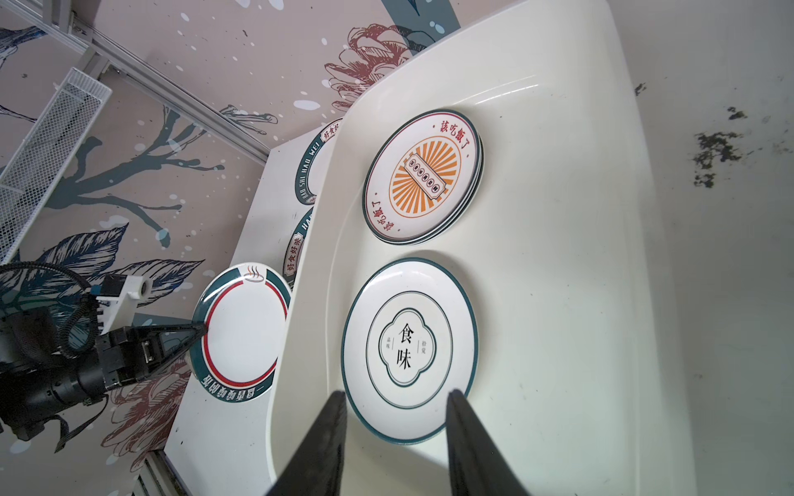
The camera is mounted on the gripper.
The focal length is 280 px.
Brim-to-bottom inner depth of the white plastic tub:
0.090 m
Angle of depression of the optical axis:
47 deg
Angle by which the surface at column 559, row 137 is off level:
7 deg
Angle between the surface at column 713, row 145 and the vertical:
90 deg
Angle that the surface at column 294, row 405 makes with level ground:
85 deg
